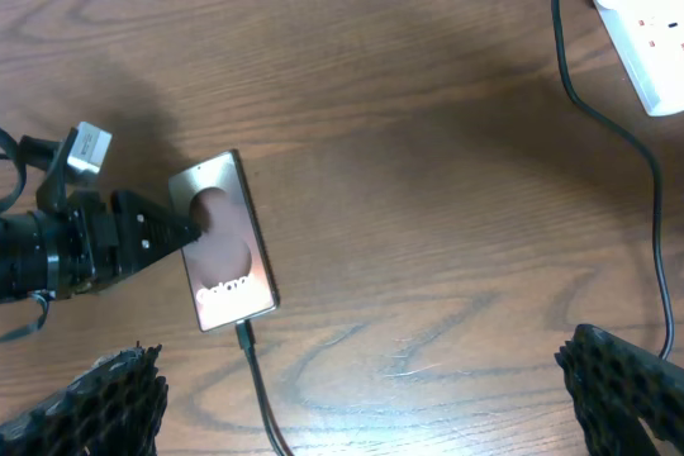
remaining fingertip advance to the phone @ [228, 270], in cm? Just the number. 26.2
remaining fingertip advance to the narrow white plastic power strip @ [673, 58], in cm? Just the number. 30.5
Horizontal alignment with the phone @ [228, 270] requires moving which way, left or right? left
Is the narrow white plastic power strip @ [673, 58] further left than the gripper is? no
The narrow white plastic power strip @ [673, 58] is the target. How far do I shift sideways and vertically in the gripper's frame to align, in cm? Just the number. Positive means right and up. [27.6, 5.7]
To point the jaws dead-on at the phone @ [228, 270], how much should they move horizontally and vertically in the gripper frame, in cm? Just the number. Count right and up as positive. [-11.4, -12.8]
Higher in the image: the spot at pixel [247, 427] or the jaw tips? the jaw tips
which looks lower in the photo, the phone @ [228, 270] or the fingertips the fingertips
